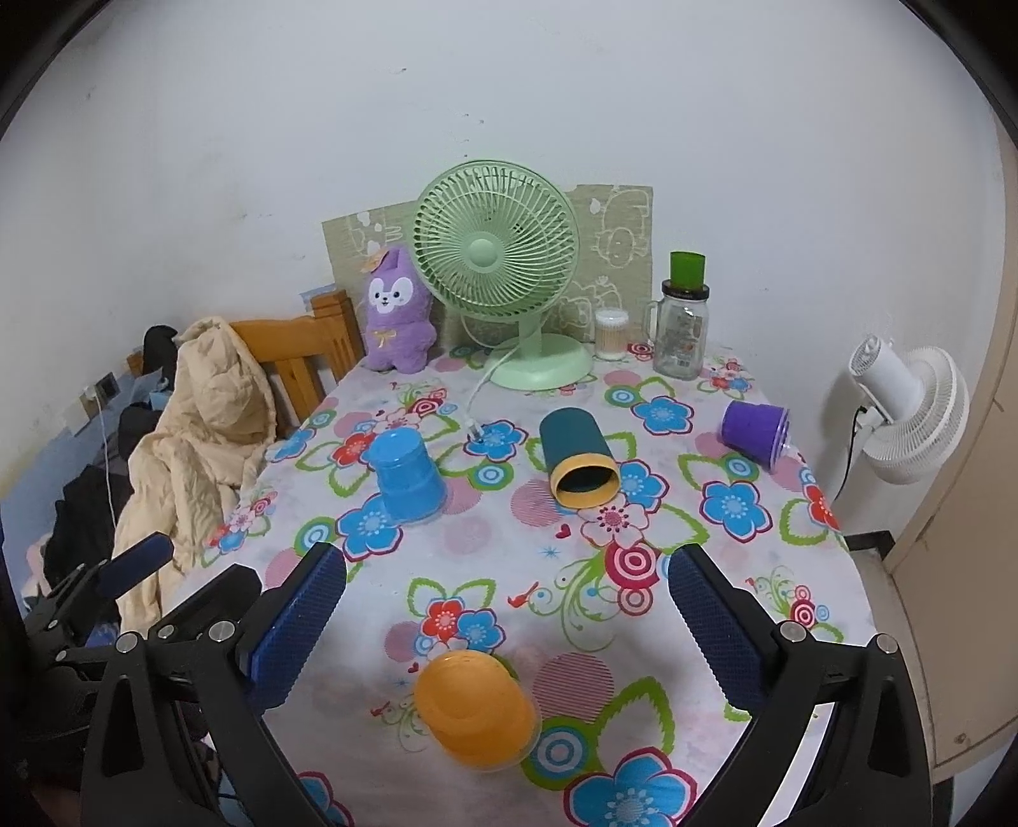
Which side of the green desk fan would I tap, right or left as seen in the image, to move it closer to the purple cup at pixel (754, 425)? left
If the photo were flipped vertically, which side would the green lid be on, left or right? right
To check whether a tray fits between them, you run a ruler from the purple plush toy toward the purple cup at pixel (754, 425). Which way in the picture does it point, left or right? right
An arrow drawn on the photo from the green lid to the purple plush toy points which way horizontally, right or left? left
